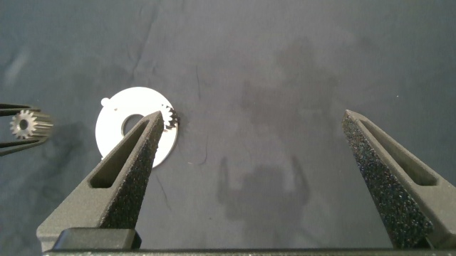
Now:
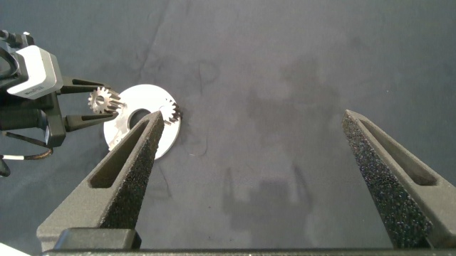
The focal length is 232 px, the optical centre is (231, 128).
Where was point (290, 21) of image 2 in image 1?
[294, 18]
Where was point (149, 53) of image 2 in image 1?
[142, 52]
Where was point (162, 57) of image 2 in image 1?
[156, 57]
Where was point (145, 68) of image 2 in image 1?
[138, 69]
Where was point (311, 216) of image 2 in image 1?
[316, 227]
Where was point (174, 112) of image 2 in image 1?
[170, 118]
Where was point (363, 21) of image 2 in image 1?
[373, 19]
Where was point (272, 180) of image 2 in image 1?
[276, 190]
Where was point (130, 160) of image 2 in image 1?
on the gripper
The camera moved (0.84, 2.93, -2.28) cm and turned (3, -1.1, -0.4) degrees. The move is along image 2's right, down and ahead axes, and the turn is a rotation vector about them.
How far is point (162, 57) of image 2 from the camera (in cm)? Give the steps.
In image 1: (156, 57)
Lens distortion: small
Without the rotation = (156, 57) rotated by (-3, 1.1, 0.4) degrees = (162, 70)
Disparity in y = 70 - 57 = 13 px
Pixels from centre = 70 - 128 = -58 px
Depth = (focal length * move down - pixels from centre * move ahead) / disparity = (232 * 2.93 - (-58) * (-2.28)) / 13 = (679.76 - 132.24) / 13 = 547.52 / 13 = 42.1 cm
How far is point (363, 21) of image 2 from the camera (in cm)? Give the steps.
In image 1: (373, 19)
Lens distortion: small
Without the rotation = (373, 19) rotated by (-3, 1.1, 0.4) degrees = (377, 33)
Disparity in x = 377 - 363 = 14 px
Pixels from centre = 377 - 231 = 146 px
Depth = (focal length * move right - pixels from centre * move ahead) / disparity = (232 * 0.84 - 146 * (-2.28)) / 14 = (194.88 - (-332.88)) / 14 = 527.76 / 14 = 37.7 cm
